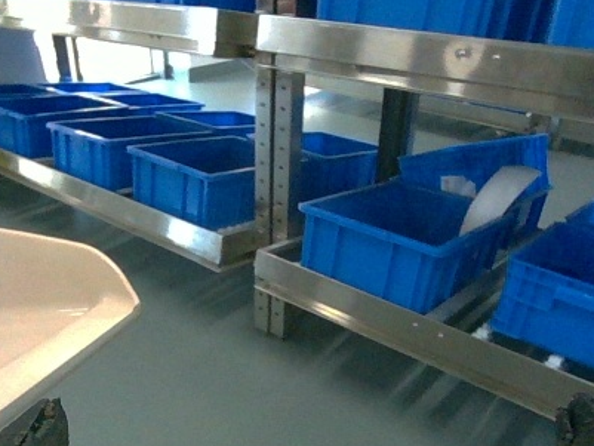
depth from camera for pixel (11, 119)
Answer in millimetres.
Roughly 2057 mm.
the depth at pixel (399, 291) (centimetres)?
Estimated at 130 cm.
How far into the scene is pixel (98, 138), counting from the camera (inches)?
Its depth is about 71 in.
